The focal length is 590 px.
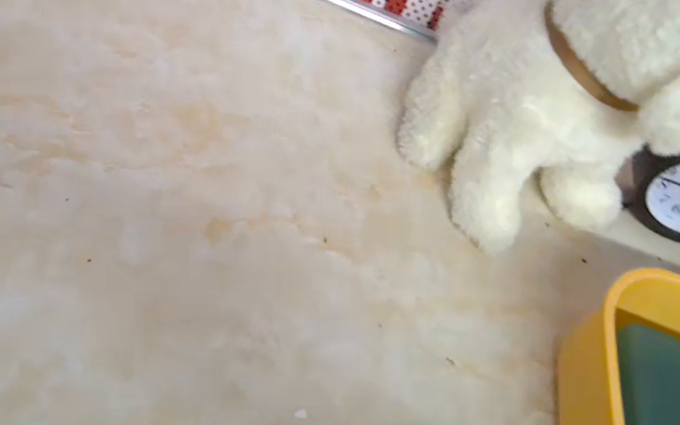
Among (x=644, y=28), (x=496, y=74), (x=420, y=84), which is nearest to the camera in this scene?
(x=644, y=28)

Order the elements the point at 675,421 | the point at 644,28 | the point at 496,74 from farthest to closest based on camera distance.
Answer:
the point at 496,74
the point at 675,421
the point at 644,28

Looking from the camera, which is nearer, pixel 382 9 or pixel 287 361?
pixel 287 361

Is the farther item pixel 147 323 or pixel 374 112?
pixel 374 112

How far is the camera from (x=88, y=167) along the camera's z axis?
354 millimetres

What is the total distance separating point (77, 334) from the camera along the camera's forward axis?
30.7 centimetres

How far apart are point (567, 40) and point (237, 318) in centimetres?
23.9

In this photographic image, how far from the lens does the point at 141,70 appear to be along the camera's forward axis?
0.404 meters

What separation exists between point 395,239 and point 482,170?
0.069 meters

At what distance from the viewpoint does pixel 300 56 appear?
464 mm

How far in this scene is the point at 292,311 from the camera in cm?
35.8

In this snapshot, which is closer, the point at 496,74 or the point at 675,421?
the point at 675,421

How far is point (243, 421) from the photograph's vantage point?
319 mm

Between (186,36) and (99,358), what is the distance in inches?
9.20

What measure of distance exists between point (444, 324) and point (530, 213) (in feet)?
0.396

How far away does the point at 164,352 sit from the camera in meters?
0.320

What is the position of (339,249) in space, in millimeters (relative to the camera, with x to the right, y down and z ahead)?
(-3, 20, 390)

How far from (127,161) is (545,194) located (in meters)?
0.300

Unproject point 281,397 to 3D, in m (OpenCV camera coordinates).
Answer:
(-0.034, 0.091, 0.332)

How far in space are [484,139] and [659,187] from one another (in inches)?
6.28

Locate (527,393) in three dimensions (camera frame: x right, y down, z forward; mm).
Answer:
(107, 98, 390)

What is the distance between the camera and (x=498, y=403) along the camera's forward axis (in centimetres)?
37.9

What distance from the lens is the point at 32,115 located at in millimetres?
357
